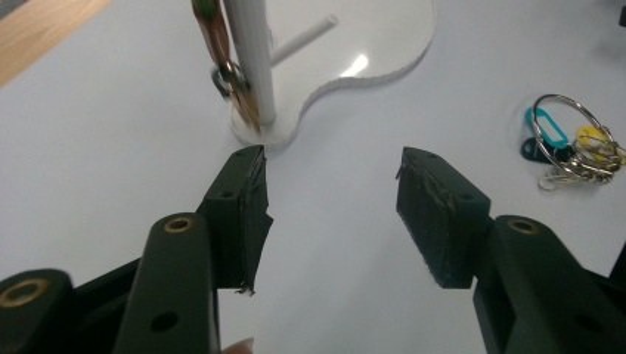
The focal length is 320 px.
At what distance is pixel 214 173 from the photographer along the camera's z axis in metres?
0.267

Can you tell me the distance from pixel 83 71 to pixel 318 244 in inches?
10.03

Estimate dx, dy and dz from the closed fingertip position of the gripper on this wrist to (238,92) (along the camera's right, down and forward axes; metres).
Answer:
(-0.054, -0.052, 0.105)

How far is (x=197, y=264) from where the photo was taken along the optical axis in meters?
0.063

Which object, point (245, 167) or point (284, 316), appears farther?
point (284, 316)

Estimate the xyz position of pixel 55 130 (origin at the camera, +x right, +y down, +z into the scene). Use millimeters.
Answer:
(-215, -39, 265)

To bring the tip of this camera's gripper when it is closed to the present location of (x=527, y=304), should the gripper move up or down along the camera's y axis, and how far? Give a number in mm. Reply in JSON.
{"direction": "down", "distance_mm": 27}

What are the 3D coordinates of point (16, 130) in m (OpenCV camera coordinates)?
(-0.244, -0.039, 0.262)

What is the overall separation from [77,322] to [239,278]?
0.111ft

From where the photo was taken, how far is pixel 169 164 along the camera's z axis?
0.872 feet

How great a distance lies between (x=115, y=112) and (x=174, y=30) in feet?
0.311

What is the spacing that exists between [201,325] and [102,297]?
0.032m

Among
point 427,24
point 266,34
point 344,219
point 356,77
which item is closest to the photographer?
point 266,34

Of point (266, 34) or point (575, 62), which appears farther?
point (575, 62)

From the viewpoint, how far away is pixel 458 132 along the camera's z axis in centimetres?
29.5

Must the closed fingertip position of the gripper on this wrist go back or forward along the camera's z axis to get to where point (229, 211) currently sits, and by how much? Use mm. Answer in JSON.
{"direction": "back", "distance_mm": 30}

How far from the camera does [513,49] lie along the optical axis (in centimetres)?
32.4

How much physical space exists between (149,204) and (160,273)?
220 mm

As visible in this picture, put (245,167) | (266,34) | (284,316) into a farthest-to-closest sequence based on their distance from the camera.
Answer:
1. (284,316)
2. (266,34)
3. (245,167)

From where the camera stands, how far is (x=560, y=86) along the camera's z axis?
31.6cm

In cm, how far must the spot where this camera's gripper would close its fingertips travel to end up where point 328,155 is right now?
17.2

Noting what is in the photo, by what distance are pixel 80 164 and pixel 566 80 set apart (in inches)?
17.96

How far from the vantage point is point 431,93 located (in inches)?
11.92

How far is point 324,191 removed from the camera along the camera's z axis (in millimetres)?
270

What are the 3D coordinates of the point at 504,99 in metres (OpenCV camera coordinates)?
(0.184, -0.075, 0.307)

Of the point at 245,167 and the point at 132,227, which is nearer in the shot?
the point at 245,167

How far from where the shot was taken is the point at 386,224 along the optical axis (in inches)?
10.52
